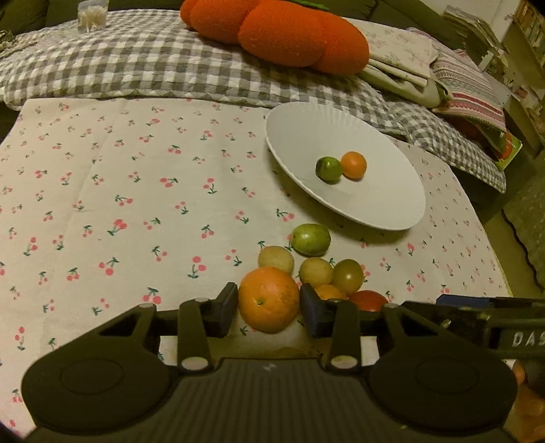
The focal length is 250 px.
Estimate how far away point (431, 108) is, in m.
0.526
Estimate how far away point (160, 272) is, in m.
0.177
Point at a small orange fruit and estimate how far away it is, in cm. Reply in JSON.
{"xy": [353, 164], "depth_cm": 29.0}
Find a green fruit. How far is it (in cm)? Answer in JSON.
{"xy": [311, 239], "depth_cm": 21.0}
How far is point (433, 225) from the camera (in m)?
0.314
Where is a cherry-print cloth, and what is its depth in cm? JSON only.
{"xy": [102, 191], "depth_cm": 19.9}
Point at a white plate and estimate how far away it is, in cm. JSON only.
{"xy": [402, 218], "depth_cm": 24.6}
